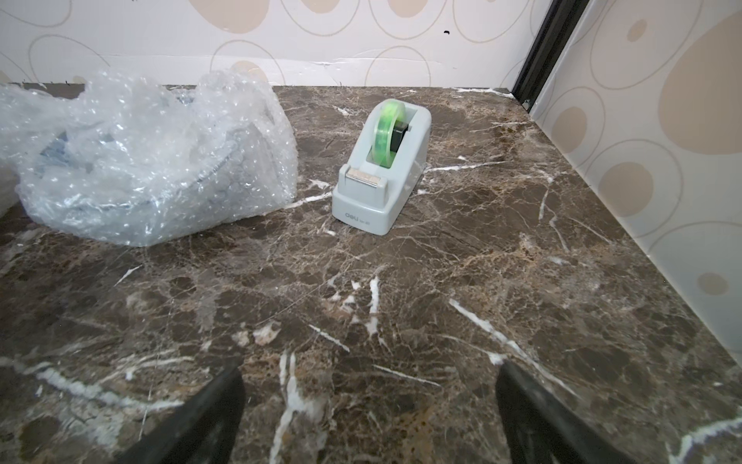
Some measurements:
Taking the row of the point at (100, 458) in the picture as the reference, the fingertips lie above it.
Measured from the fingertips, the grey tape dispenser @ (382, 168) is 153 millimetres away.
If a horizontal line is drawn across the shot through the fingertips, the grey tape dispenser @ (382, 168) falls above it.
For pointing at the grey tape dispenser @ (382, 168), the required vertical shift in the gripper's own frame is up.
